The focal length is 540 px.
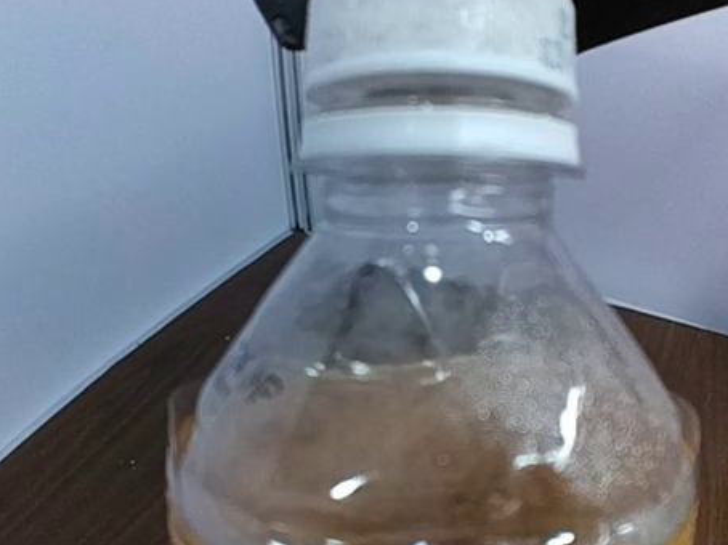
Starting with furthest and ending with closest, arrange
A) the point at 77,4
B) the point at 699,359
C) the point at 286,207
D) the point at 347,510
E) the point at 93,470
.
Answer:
the point at 286,207, the point at 699,359, the point at 77,4, the point at 93,470, the point at 347,510

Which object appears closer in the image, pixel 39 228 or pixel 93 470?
pixel 93 470

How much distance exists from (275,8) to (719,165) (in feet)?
2.103

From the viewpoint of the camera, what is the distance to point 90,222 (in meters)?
0.567

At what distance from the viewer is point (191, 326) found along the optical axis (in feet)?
2.156

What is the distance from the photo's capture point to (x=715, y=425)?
0.441 m

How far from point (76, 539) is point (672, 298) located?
748 mm

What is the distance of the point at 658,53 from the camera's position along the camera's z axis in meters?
0.524

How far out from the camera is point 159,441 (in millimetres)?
484

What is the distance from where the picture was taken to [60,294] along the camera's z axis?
1.783 feet

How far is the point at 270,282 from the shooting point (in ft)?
2.416

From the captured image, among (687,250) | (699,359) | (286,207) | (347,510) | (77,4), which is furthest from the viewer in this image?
(286,207)

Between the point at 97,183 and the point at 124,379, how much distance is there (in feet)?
0.733

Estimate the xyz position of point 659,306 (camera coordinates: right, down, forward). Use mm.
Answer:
(404, 40, 661)

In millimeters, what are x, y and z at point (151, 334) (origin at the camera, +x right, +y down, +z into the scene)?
(-270, 73, 648)

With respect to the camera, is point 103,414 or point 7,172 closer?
point 7,172

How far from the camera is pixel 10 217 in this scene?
476 mm

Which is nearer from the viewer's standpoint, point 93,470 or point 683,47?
point 93,470

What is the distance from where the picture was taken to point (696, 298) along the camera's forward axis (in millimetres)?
631

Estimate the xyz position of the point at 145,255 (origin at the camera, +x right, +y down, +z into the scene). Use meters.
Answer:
(-0.276, -0.026, 0.647)

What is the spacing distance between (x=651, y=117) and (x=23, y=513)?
794 millimetres

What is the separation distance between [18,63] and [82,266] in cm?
23.8

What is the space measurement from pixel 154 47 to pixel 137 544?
54.0 cm
